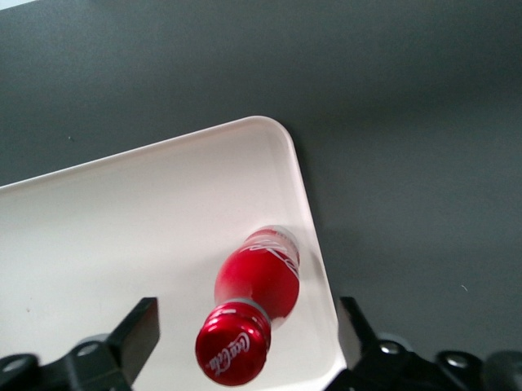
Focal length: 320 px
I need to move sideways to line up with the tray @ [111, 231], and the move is 14.4 cm left.
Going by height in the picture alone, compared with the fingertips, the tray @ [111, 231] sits higher.
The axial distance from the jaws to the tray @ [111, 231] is 15.8 cm.
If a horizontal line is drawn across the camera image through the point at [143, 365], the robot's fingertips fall above it.
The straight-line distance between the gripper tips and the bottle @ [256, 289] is 1.2 cm.
